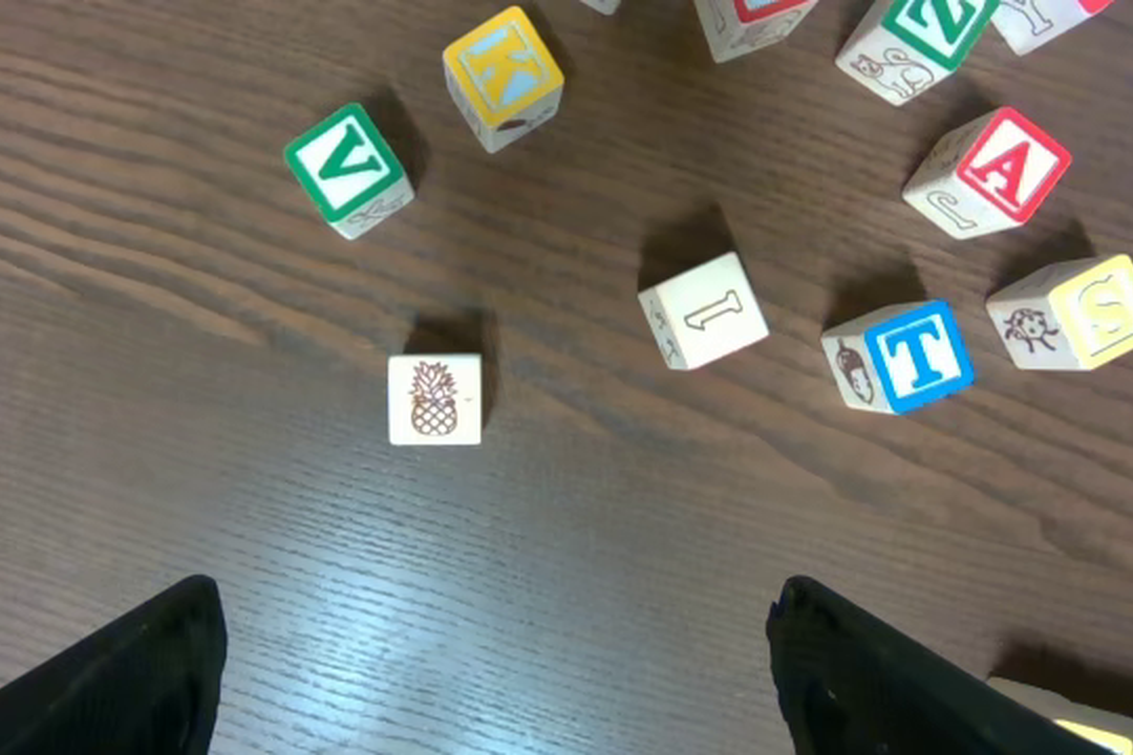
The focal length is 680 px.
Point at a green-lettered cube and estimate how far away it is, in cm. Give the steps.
Position in the image: (349, 170)
Opposite edges: (311, 198), (387, 147)
Apparent size = √((387 − 311)² + (198 − 147)²) = 92 px
Physical size ≈ 3.0 cm
Depth = focal length × physical size / apparent size = 680 × 3.0 / 92 = 22.2 cm
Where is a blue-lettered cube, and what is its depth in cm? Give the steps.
Position in the image: (899, 359)
Opposite edges: (880, 311), (918, 407)
Apparent size = √((918 − 880)² + (407 − 311)²) = 103 px
Physical size ≈ 3.4 cm
Depth = focal length × physical size / apparent size = 680 × 3.4 / 103 = 22.4 cm
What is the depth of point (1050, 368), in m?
0.237
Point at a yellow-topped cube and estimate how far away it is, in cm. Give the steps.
Position in the image: (502, 74)
Opposite edges: (460, 106), (549, 51)
Apparent size = √((549 − 460)² + (106 − 51)²) = 105 px
Physical size ≈ 3.4 cm
Depth = focal length × physical size / apparent size = 680 × 3.4 / 105 = 22.0 cm
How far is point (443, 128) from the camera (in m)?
0.250
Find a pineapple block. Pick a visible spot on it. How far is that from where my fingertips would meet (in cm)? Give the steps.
Where the fingertips would meet: at (484, 619), depth ≈ 9.5 cm
Pineapple block: at (433, 378), depth ≈ 22.3 cm
Forward = object depth − fingertip depth = 22.3 − 9.5 = 12.8 cm
Right of the fingertips ≈ -1.8 cm
Down from the fingertips ≈ -3.4 cm
Total distance = √(forward² + right² + down²) = √(12.8² + (-1.8)² + (-3.4)²) = 13.4 cm
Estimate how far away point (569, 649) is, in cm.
25.6
